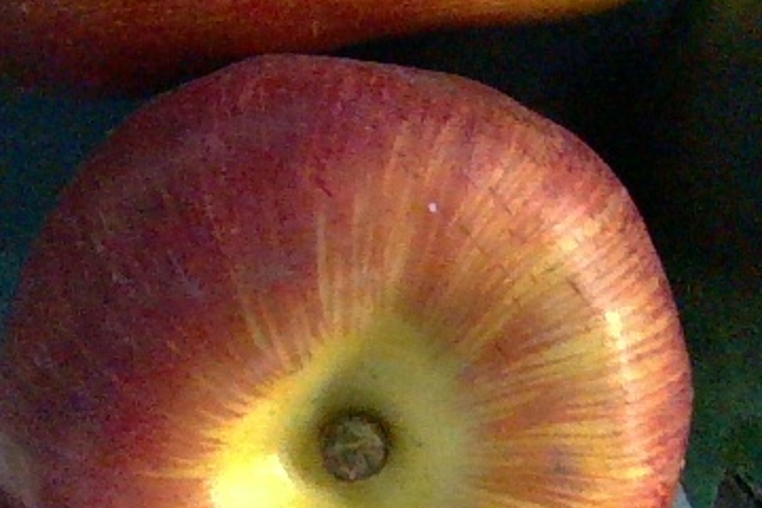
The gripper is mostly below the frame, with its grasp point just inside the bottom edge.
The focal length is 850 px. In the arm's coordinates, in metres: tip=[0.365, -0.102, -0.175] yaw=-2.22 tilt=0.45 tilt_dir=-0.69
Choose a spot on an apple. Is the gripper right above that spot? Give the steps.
Apple: at (339, 418)
Going straight down, the gripper lands at: (363, 497)
Error right in the picture ≈ -0.004 m
Error up in the picture ≈ 0.014 m
Picture right, in the arm's axes = (cos(yaw), sin(yaw)) = (cos(-2.22), sin(-2.22)) = (-0.605, -0.797)
Picture up, in the arm's axes = (-sin(yaw), cos(yaw)) = (0.797, -0.605)
Move = error right × picture right + error up × picture up = -0.004 × (-0.605, -0.797) + 0.014 × (0.797, -0.605) = (0.014, -0.005) m
Goal = tip + move = (0.365, -0.102) + (0.014, -0.005) = (0.379, -0.107) m
Length of the move = √(0.014² + (-0.005)²) = 0.015 m
Lined up (within 0.02 m)? 0.015 < 0.02, so yes
